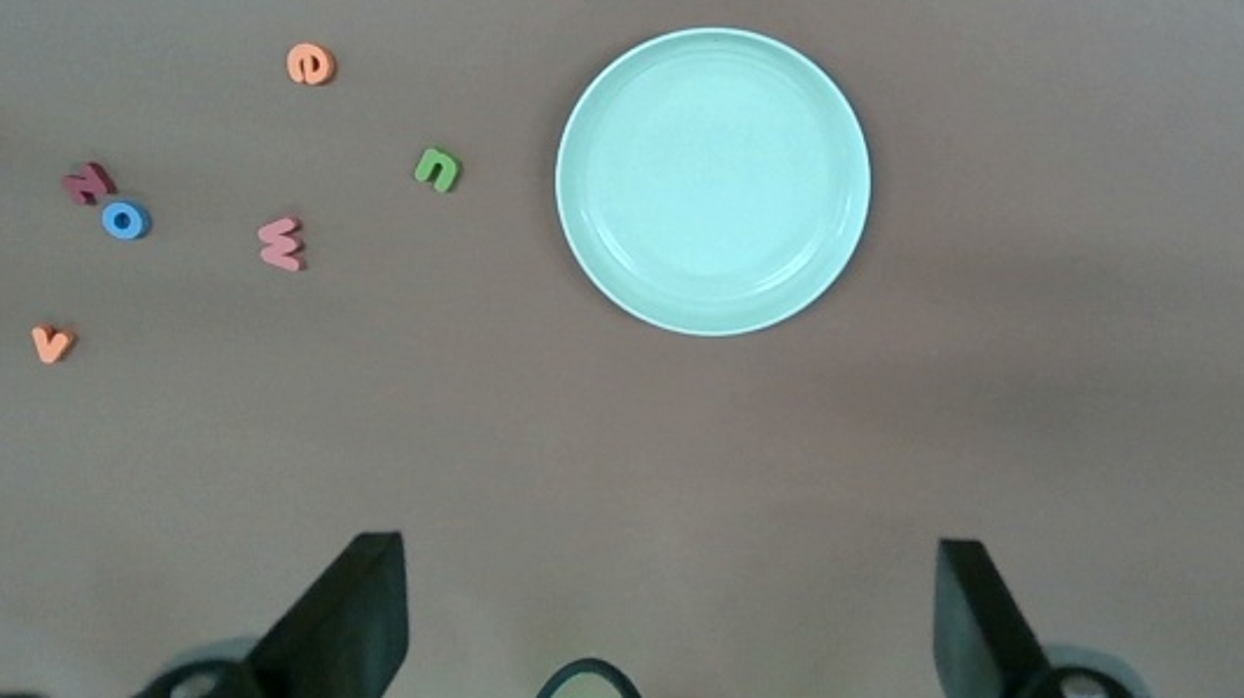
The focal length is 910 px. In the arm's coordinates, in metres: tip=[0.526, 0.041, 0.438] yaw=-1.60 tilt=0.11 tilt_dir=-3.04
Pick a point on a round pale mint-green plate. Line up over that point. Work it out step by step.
Round pale mint-green plate: at (715, 185)
Where the gripper would land: (705, 174)
Offset right in the picture ≈ 0.006 m
Offset up in the picture ≈ -0.008 m
Picture right, in the arm's axes = (cos(yaw), sin(yaw)) = (cos(-1.60), sin(-1.60)) = (-0.029, -1.000)
Picture up, in the arm's axes = (-sin(yaw), cos(yaw)) = (1.000, -0.029)
Move = offset right × picture right + offset up × picture up = 0.006 × (-0.029, -1.000) + (-0.008) × (1.000, -0.029) = (-0.008, -0.006) m
Goal = tip + move = (0.526, 0.041) + (-0.008, -0.006) = (0.518, 0.035) m
Length of the move = √((-0.008)² + (-0.006)²) = 0.010 m
Lined up to begin with (within 0.02 m)? 0.010 < 0.02, so yes
